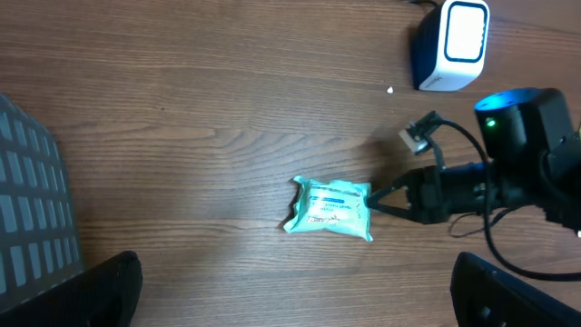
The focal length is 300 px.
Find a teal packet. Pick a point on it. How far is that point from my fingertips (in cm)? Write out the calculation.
Where the fingertips would meet: pixel (289, 268), depth ≈ 9.5 cm
Teal packet: pixel (331, 209), depth ≈ 38.9 cm
Forward = object depth - fingertip depth = 38.9 - 9.5 = 29.4 cm
Right of the fingertips ≈ 5.3 cm
Down from the fingertips ≈ 2.6 cm
Straight-line distance = sqrt(forward^2 + right^2 + down^2) = sqrt(29.4^2 + 5.3^2 + 2.6^2) = 30.0 cm
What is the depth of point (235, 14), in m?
0.44
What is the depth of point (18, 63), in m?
0.36
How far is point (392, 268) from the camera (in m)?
0.44
